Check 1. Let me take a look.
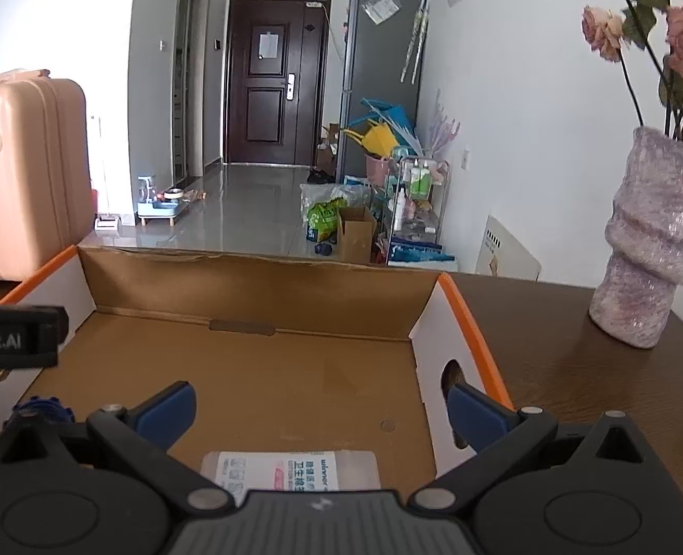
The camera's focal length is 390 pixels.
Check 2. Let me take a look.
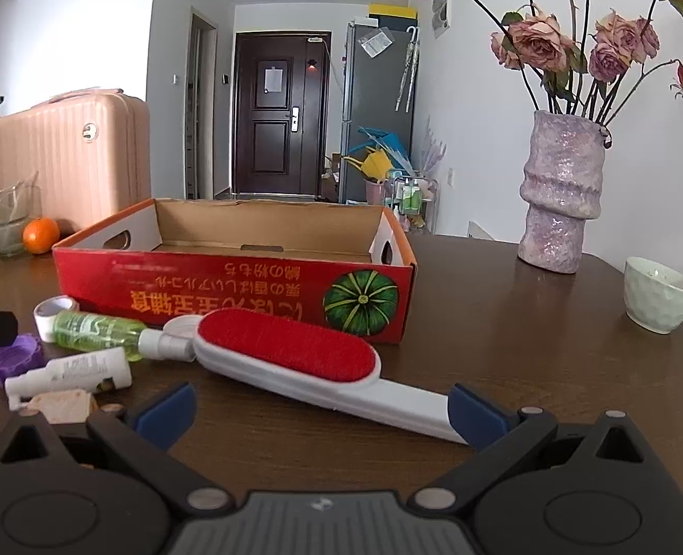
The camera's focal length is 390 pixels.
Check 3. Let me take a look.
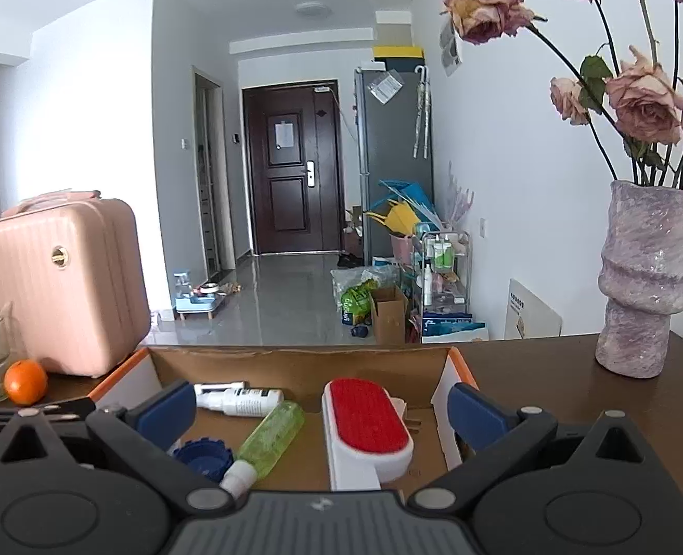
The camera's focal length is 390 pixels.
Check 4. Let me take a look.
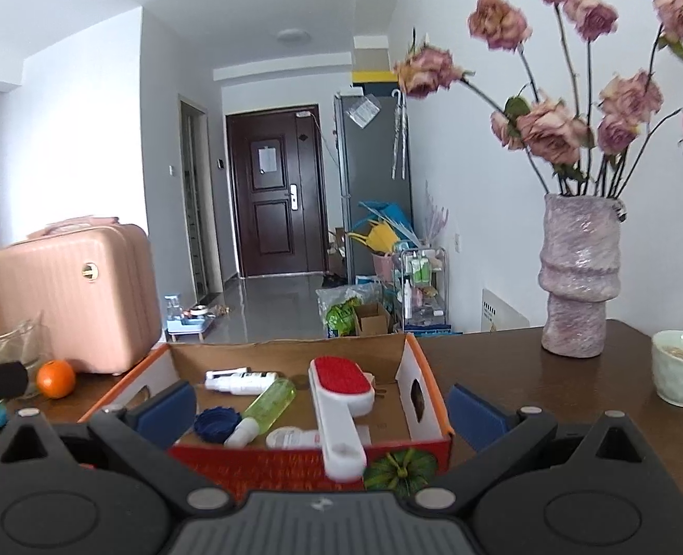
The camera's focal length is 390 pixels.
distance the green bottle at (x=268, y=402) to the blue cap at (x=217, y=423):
2.4 in
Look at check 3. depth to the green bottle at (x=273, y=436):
12.0 in
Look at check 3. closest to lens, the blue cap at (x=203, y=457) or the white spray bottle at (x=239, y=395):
the blue cap
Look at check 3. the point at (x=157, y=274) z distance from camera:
104.6 in
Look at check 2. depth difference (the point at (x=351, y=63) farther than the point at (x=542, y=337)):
93.9 in
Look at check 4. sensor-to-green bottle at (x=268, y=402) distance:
16.1 in
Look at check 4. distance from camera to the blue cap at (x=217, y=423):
15.2 in
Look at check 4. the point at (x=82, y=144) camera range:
95.3 in
